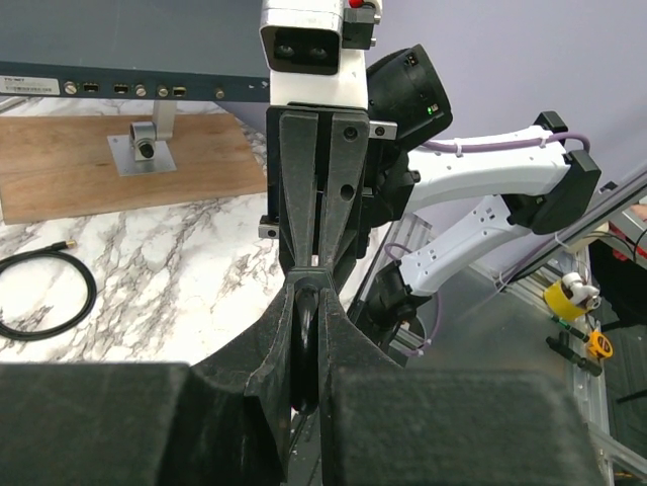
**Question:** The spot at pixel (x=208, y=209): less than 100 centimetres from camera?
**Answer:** yes

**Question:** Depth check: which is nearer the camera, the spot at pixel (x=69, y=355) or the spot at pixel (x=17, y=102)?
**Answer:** spot at pixel (x=69, y=355)

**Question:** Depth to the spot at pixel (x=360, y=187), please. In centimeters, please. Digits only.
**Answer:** 24.0

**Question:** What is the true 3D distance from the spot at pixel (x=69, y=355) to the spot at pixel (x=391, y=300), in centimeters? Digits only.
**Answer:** 46.9

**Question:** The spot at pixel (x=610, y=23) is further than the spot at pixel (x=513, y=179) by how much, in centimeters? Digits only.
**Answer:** 16.2

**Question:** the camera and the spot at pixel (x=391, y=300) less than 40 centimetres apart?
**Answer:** no

